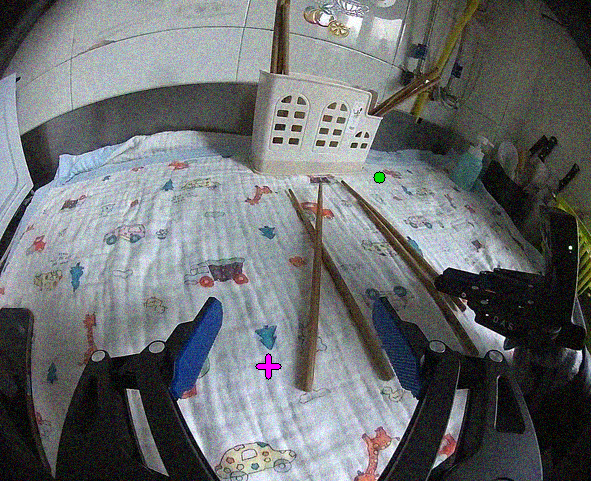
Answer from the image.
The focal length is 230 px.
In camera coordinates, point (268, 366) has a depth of fourteen centimetres.
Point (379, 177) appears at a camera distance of thirty-eight centimetres.
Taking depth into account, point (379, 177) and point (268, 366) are thirty-six centimetres apart.
